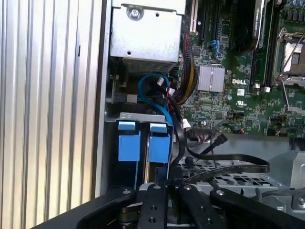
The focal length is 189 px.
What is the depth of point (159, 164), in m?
0.20
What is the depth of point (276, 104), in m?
0.34
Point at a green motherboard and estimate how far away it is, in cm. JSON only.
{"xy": [238, 95], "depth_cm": 32.9}
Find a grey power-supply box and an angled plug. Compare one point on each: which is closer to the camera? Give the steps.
Grey power-supply box: pixel (145, 31), depth ≈ 16.8 cm
Angled plug: pixel (220, 139), depth ≈ 30.6 cm
Depths: 16.8 < 30.6
Closer to the camera: grey power-supply box
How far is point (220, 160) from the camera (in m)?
0.33
